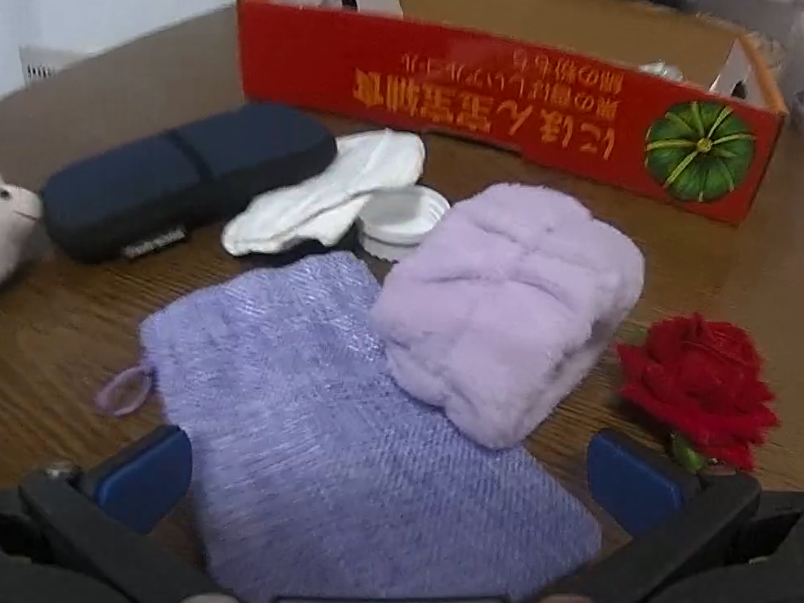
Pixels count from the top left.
Could you tell me the width of the lilac fluffy cloth at pixel <514, 294> (m)? Round it. Reply in plain English.
Answer:
A gripper closing on the lilac fluffy cloth at pixel <514, 294> needs an opening of about 0.06 m.
I want to know how far the lilac fluffy cloth at pixel <514, 294> is from the camera. I need it in m. Round it. Reply in plain English.
Answer:
Judging by eye, the lilac fluffy cloth at pixel <514, 294> is 0.16 m from the camera.
How far from the camera would you say the red cardboard box at pixel <406, 43> is (m)? Round it. Reply in plain English.
Answer:
From the lens, the red cardboard box at pixel <406, 43> is about 0.32 m away.
